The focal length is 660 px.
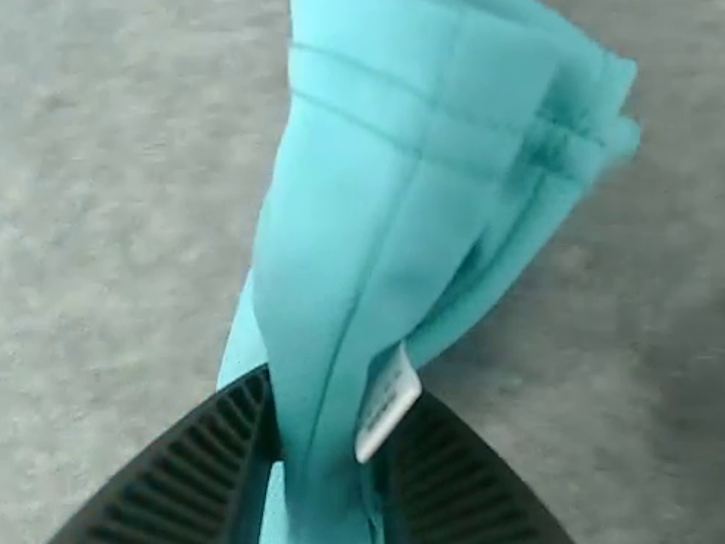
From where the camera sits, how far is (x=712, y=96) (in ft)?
0.727

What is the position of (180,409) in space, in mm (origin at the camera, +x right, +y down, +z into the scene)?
(-71, 53, 259)

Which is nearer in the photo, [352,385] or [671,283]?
[352,385]

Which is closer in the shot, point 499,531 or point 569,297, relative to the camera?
point 499,531

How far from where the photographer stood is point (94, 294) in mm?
270

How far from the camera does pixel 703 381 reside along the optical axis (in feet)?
0.714

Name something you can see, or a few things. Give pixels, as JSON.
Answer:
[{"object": "folded teal shirt", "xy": [402, 137]}, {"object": "small white tag", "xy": [390, 403]}, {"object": "bunched-up teal shirt", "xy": [433, 168]}]

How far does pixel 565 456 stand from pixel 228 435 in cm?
15.5

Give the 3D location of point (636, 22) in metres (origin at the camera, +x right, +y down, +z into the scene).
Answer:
(0.095, -0.086, 0.228)

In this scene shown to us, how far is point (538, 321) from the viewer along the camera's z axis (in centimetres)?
23.0

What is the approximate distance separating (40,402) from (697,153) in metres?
0.265

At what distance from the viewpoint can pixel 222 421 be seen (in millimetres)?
109

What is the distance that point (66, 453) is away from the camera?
26.9 centimetres

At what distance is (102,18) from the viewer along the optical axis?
10.82 inches

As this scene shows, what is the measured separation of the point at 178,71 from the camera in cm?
26.6

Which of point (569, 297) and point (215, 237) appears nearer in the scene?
point (569, 297)

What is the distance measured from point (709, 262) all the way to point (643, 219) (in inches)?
0.98

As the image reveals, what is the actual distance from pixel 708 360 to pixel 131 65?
0.242 meters
